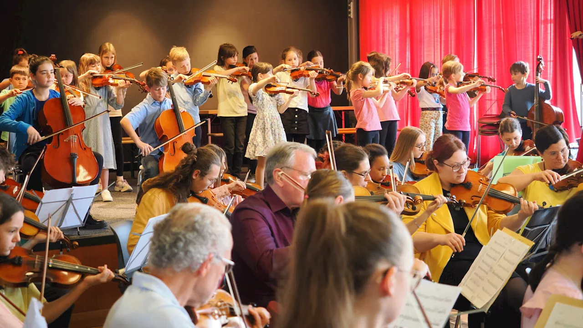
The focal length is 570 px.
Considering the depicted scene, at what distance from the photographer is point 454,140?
9.31 feet

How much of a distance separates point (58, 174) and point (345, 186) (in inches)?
94.0

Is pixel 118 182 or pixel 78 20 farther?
pixel 78 20

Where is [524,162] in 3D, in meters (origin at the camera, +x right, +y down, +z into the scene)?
(1.57, -0.01, 3.87)

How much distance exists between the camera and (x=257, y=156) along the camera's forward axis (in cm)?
527

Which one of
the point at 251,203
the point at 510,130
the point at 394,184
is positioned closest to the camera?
the point at 251,203

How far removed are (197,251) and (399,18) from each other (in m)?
7.65

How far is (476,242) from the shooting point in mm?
2789

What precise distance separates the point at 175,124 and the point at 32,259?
2109mm

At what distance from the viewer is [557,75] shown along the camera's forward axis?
6.70 m

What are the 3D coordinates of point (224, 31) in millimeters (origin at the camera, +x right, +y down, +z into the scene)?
(-1024, -2025, 8719)

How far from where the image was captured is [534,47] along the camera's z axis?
6.96 m

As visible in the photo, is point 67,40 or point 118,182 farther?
point 67,40

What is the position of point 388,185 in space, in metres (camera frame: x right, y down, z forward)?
(0.55, 0.12, 3.26)

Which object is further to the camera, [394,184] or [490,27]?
[490,27]

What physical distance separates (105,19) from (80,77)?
12.2 feet

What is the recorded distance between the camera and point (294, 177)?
228 centimetres

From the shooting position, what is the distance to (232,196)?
11.7ft

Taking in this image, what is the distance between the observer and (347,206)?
113 cm

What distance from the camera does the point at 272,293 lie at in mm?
2076

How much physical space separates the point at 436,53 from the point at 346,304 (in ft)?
24.3

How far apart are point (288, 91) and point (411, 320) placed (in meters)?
4.02

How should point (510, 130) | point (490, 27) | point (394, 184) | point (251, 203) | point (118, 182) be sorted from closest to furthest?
point (251, 203) < point (394, 184) < point (510, 130) < point (118, 182) < point (490, 27)
